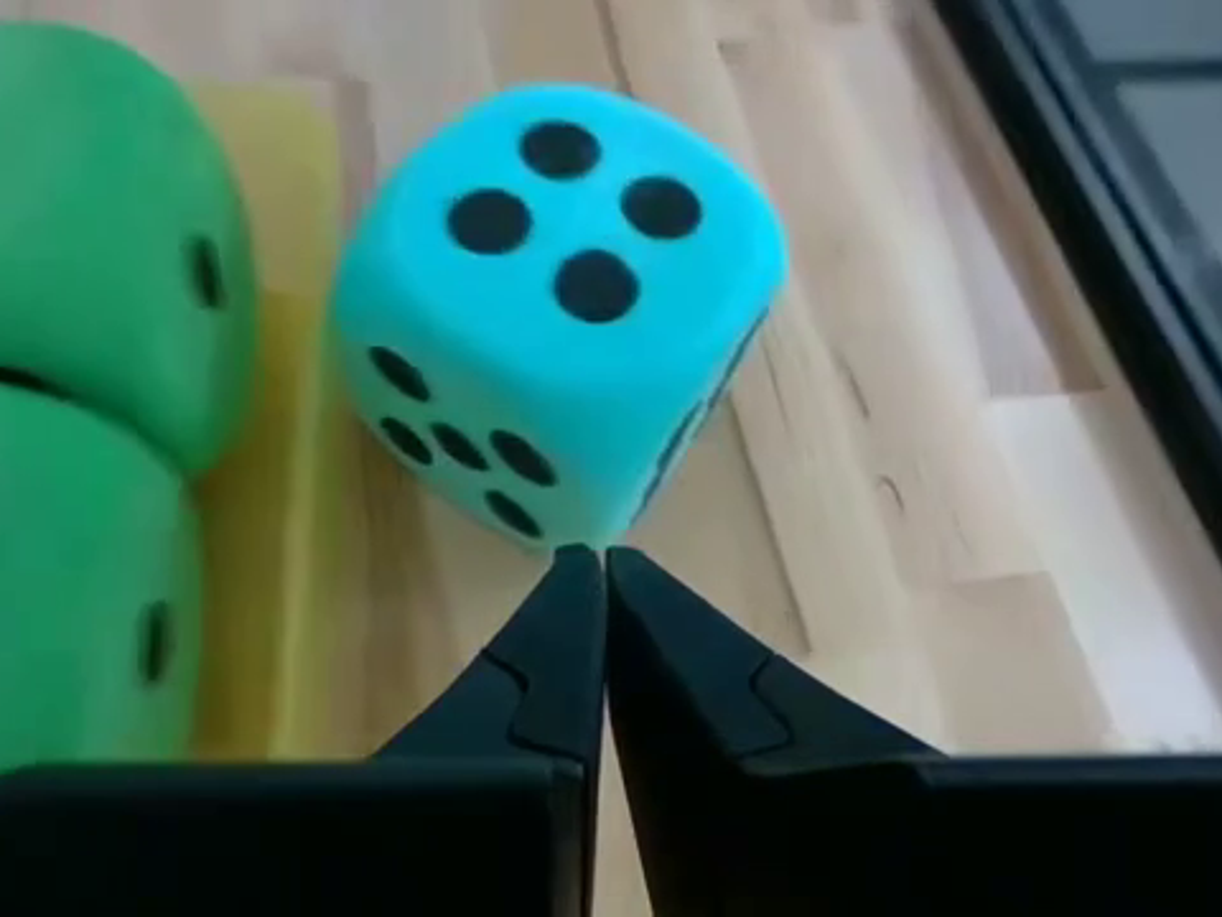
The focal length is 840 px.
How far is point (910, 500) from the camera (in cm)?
24.3
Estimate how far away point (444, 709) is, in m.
0.066
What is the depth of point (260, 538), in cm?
22.1
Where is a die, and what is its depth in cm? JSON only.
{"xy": [563, 263], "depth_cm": 17.0}
